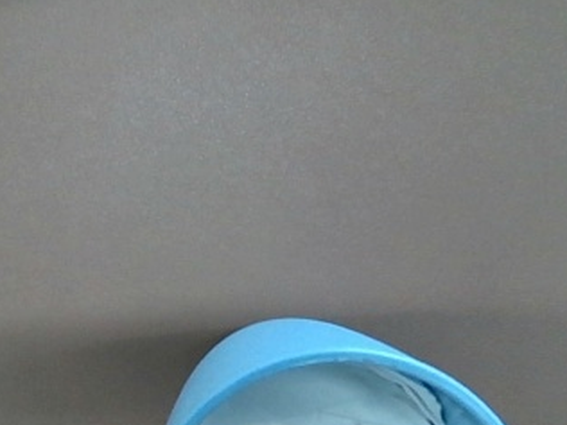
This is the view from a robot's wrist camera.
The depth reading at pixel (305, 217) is 0.23m.
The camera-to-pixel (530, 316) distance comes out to 0.24m.
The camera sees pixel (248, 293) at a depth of 0.23m.
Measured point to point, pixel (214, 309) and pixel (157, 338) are 0.02m apart.
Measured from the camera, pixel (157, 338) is 0.23m away.
